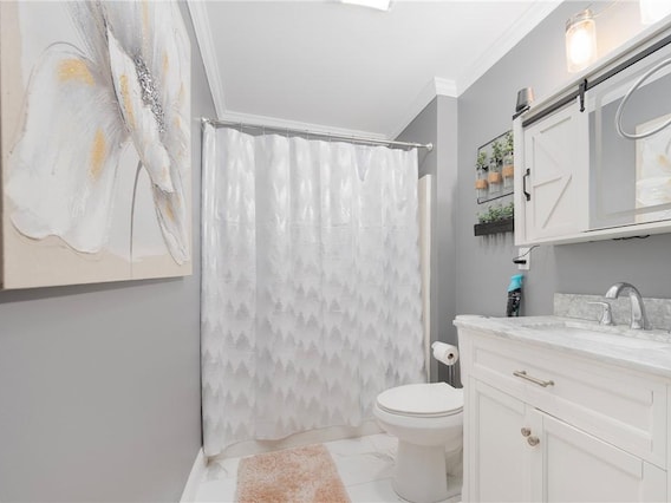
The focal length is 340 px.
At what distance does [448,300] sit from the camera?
2.26m

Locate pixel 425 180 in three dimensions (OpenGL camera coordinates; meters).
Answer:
(0.65, 0.51, -2.37)

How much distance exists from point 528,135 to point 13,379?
180 centimetres

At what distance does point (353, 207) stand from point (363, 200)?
0.30 feet

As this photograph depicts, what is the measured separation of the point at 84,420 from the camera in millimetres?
687

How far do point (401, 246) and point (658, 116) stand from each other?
1435mm

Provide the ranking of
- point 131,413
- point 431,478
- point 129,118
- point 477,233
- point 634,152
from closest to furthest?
1. point 129,118
2. point 131,413
3. point 634,152
4. point 431,478
5. point 477,233

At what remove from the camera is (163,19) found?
3.48ft

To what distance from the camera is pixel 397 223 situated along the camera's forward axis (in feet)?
7.52

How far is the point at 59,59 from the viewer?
0.52 meters

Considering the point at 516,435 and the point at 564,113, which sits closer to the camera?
the point at 516,435

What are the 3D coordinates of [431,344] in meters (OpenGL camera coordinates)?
(0.67, -0.64, -2.29)

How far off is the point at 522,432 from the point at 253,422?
5.09 feet

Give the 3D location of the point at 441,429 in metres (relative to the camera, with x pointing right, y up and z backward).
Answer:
(0.48, -0.80, -1.49)

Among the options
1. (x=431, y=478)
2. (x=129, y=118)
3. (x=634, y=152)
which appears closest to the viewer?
(x=129, y=118)

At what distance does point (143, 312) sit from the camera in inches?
40.4

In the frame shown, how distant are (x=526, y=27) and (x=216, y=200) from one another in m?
1.90

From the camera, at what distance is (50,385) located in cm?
58

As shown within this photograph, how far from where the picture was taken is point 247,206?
2.06 meters

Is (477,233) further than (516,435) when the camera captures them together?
Yes

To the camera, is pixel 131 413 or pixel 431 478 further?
pixel 431 478

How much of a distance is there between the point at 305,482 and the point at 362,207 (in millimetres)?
1619

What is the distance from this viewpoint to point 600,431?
2.64 feet
